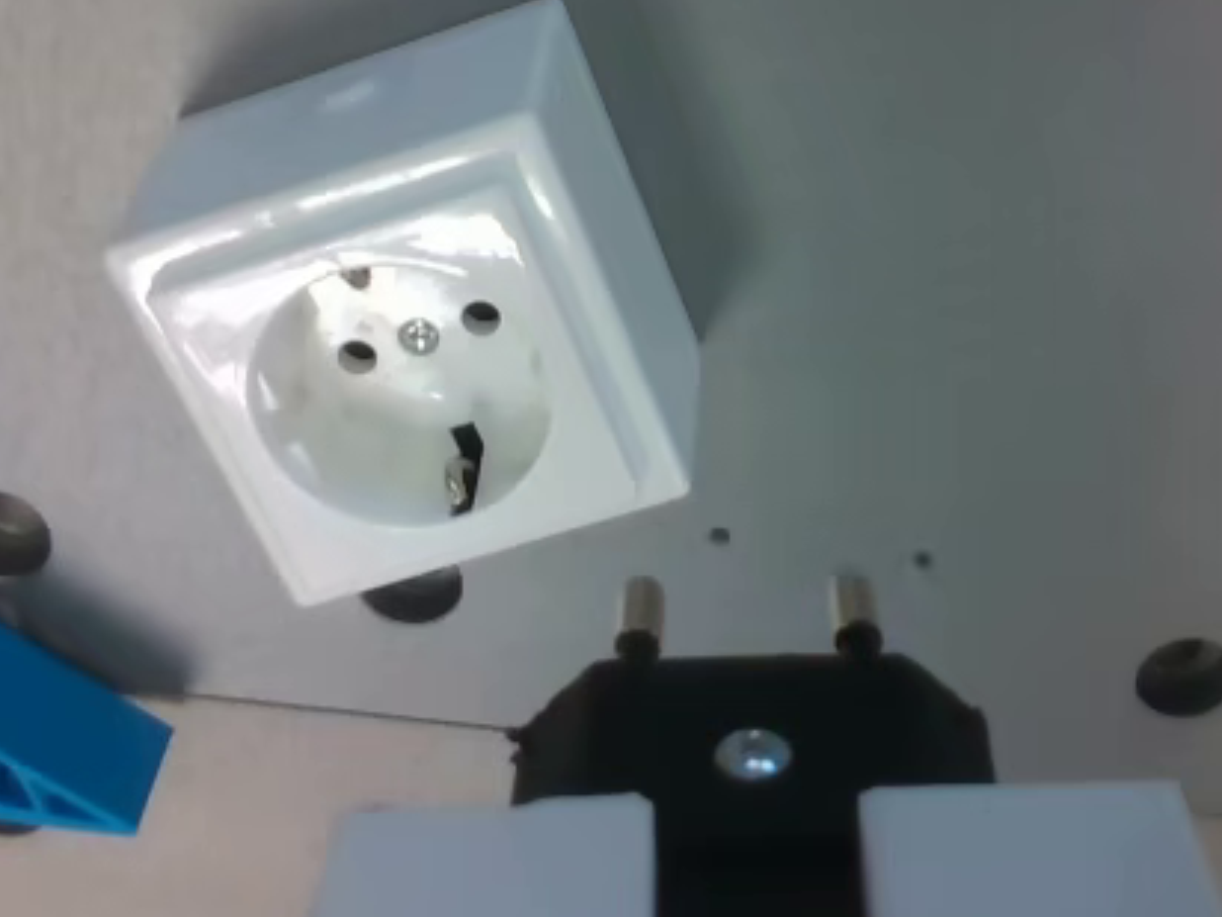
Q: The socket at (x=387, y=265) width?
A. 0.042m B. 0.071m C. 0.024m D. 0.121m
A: B. 0.071m
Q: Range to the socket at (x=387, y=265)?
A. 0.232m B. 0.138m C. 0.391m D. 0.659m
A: A. 0.232m
